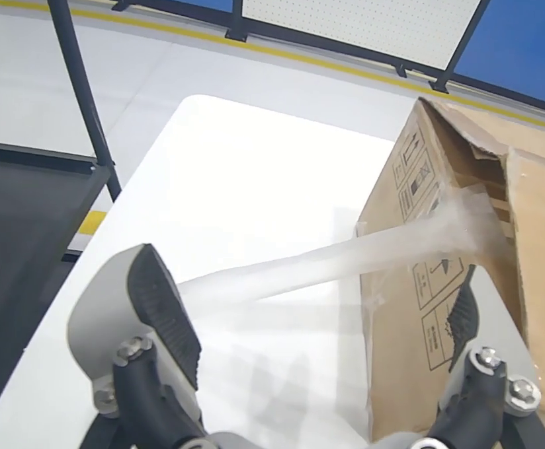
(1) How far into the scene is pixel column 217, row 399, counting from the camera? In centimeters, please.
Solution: 23.5 cm, roughly.
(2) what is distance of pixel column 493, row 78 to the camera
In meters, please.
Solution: I'd estimate 2.170 m.
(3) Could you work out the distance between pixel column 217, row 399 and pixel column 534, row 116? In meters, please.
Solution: Just about 3.009 m.
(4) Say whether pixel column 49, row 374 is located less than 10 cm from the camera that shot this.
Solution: No.
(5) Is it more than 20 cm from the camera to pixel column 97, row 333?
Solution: No.
